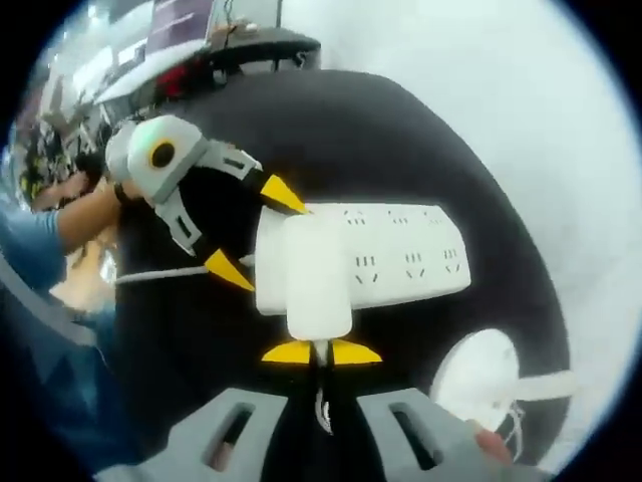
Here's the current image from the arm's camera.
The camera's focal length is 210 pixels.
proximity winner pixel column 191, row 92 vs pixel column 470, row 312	Pixel column 470, row 312.
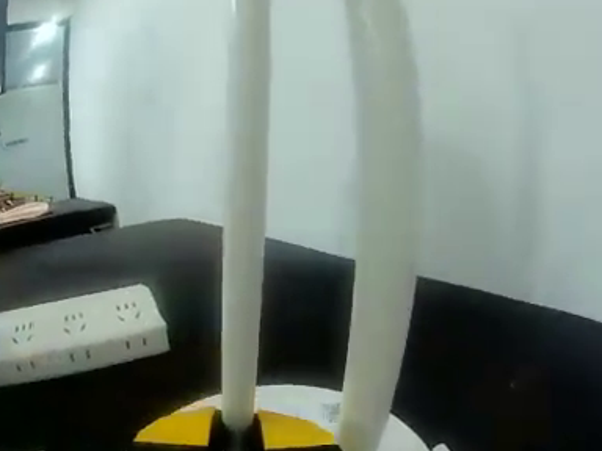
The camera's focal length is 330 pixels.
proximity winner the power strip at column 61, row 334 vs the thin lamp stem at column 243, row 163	The thin lamp stem.
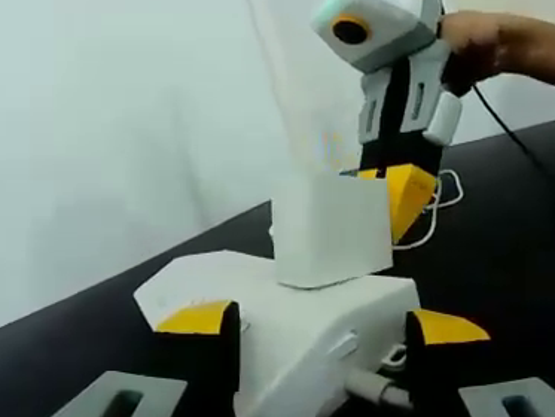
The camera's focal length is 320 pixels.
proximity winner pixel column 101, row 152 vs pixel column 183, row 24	Pixel column 101, row 152.
